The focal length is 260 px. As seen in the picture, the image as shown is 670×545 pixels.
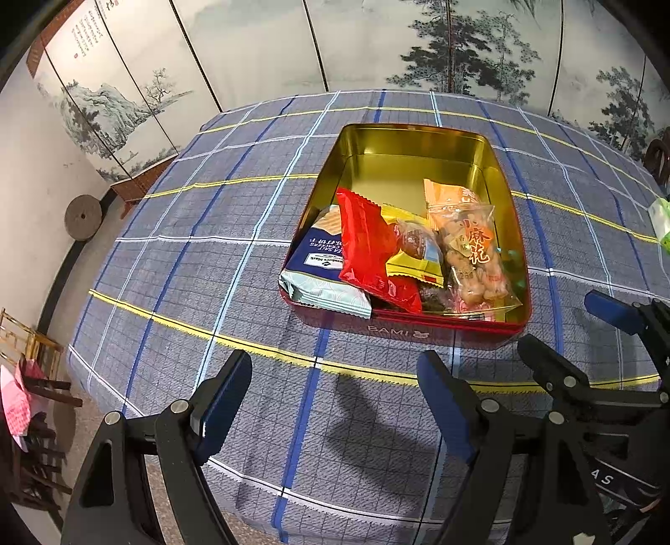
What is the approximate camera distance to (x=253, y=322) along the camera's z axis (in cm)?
21.8

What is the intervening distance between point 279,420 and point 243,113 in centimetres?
63.7

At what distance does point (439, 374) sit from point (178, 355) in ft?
0.768

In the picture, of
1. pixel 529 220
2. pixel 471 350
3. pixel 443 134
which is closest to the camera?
pixel 471 350

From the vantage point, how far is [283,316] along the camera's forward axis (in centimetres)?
21.2

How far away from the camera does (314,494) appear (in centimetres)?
14.1

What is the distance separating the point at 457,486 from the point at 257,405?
16.3cm

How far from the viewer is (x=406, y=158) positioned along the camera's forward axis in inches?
11.44

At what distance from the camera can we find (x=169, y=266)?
278 millimetres

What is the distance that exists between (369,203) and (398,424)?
0.564 ft

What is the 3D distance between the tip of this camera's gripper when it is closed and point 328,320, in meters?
0.053

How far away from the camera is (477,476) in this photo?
0.145ft

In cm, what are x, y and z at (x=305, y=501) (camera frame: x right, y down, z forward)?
(-2.1, 15.7, 13.8)

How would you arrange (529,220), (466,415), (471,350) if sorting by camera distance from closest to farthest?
(466,415) → (471,350) → (529,220)

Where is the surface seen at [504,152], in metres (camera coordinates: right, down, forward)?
(0.249, -0.193, 0.279)

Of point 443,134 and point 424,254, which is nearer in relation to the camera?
point 424,254

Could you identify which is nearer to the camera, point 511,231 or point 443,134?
point 511,231

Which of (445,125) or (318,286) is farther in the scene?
(445,125)

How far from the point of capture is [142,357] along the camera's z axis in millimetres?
220

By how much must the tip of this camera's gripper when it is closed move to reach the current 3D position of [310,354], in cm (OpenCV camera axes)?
(-1.9, 2.0, 6.5)

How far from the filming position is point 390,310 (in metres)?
0.154

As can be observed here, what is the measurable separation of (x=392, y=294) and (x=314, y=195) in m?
0.120

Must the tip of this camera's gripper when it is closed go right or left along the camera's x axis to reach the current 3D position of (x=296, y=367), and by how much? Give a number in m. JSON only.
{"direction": "left", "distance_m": 0.029}

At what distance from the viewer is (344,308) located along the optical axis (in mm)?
154

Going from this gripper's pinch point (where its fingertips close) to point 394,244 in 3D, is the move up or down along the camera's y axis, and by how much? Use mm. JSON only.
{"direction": "up", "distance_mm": 61}

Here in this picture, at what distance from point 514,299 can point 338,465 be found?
16.9 centimetres

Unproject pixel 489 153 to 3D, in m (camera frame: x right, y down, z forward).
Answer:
(0.170, -0.144, 0.219)
